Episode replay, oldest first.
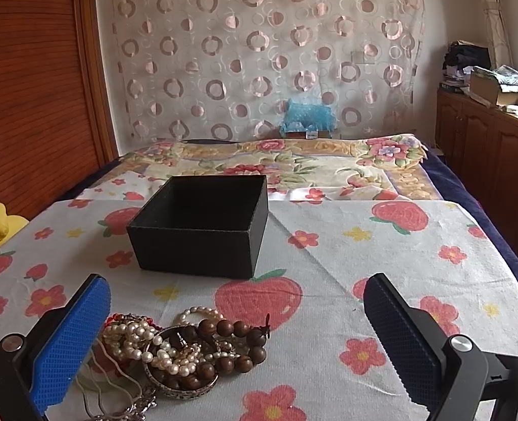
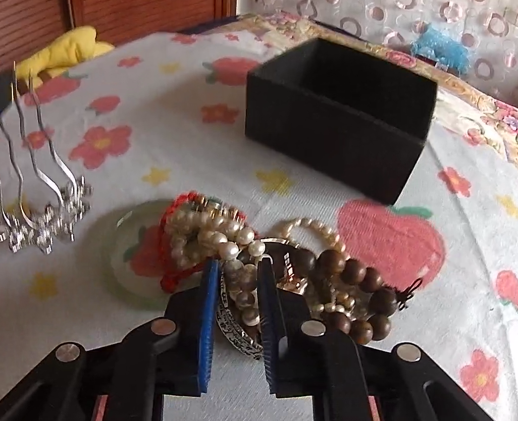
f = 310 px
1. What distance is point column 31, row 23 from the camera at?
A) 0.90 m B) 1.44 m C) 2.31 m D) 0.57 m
D
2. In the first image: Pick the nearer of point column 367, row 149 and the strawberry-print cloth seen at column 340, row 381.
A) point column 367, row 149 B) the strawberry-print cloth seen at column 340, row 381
B
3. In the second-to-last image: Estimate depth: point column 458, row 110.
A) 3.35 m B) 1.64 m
B
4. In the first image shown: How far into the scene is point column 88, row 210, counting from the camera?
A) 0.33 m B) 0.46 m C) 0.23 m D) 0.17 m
B
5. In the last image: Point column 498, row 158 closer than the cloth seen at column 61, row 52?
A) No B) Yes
B
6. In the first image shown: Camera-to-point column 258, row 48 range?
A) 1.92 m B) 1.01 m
A
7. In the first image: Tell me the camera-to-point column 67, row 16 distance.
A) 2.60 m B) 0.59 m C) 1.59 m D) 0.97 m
D
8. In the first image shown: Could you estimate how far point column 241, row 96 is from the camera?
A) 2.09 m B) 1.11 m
A
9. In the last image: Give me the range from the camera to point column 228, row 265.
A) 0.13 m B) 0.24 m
A
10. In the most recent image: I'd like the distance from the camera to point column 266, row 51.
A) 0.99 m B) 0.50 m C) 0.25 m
A
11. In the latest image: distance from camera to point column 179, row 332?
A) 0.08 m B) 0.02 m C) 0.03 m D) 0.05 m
A
